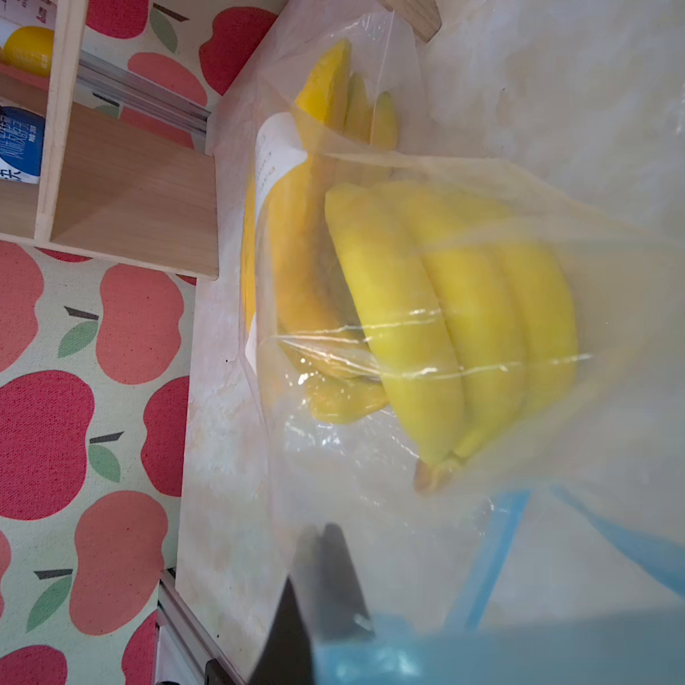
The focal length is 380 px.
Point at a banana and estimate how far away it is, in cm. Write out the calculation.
Location: (395, 301)
Opposite edges: (365, 332), (439, 306)
Size in the image = sqrt((439 - 365)^2 + (332 - 306)^2) = 78 px
Physical size ≈ 2.9 cm
Depth = focal length * physical size / size in the image = 380 * 2.9 / 78 = 14.1 cm
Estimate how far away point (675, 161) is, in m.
0.159
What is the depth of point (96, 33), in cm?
56.1
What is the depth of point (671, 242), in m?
0.157
